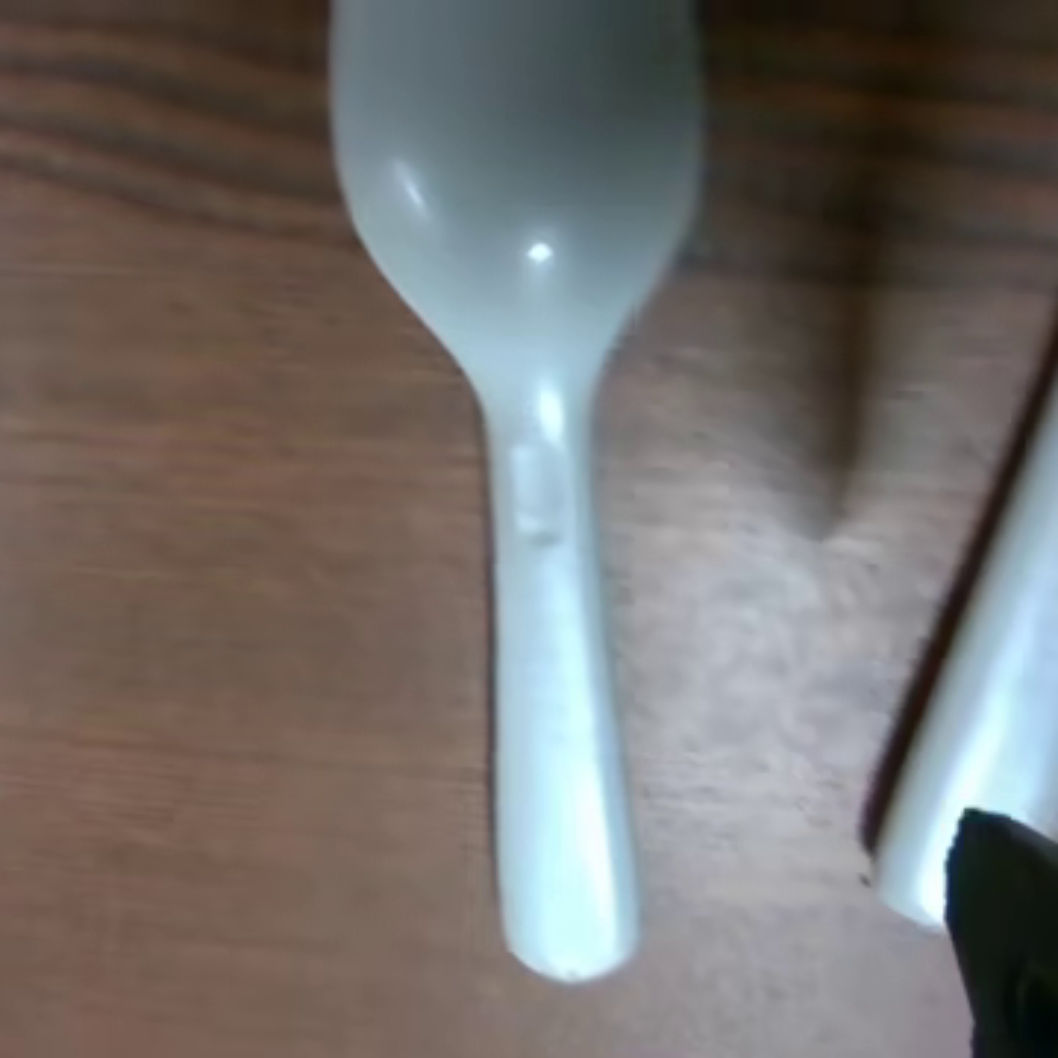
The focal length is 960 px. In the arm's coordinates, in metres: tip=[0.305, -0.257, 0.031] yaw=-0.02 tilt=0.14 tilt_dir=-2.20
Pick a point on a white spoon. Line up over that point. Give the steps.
White spoon: at (515, 104)
Spot straight below the gripper: (462, 635)
Gap right in the picture ≈ 0.005 m
Gap up in the picture ≈ 0.067 m
Picture right, in the arm's axes = (cos(yaw), sin(yaw)) = (cos(-0.02), sin(-0.02)) = (1.000, -0.020)
Picture up, in the arm's axes = (-sin(yaw), cos(yaw)) = (0.020, 1.000)
Move = gap right · picture right + gap up · picture up = 0.005 · (1.000, -0.020) + 0.067 · (0.020, 1.000) = (0.006, 0.067) m
Goal = tip + move = (0.305, -0.257) + (0.006, 0.067) = (0.311, -0.190) m
Length of the move = √(0.006² + 0.067²) = 0.067 m
Lined up to begin with (within 0.02 m)? 0.067 ≥ 0.02, so no
